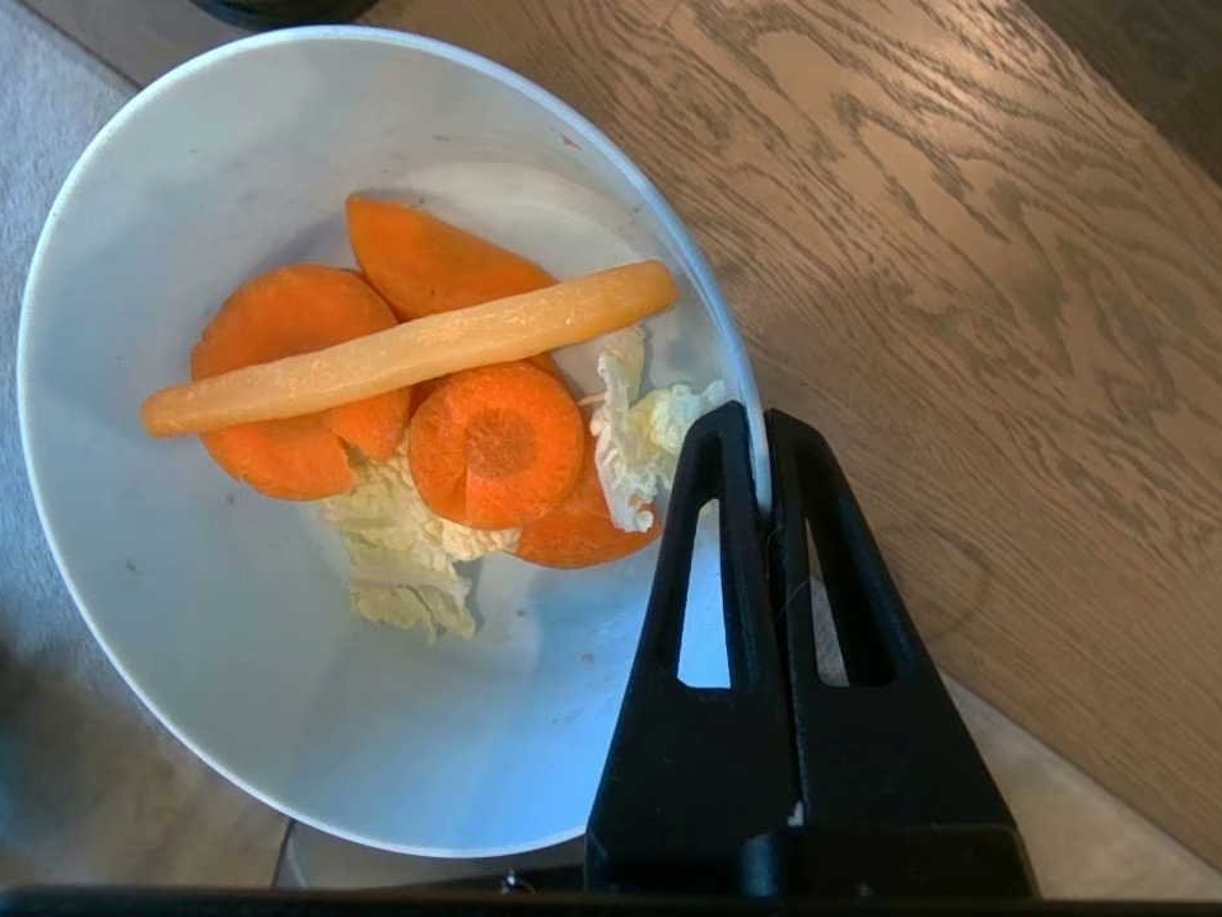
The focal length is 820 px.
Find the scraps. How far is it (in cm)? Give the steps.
Location: (433, 409)
Endpoints: (307, 264), (639, 549)
Size in pixels = sqrt((639 - 307)^2 + (549 - 264)^2) = 438 px
Real size: about 7.6 cm
Distance = focal length * real size / size in pixels = 820 * 7.6 / 438 = 14.2 cm
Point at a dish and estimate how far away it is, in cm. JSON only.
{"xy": [190, 597], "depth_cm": 14.4}
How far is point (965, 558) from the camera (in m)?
0.716
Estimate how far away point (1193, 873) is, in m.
0.837
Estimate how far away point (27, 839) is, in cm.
102.8
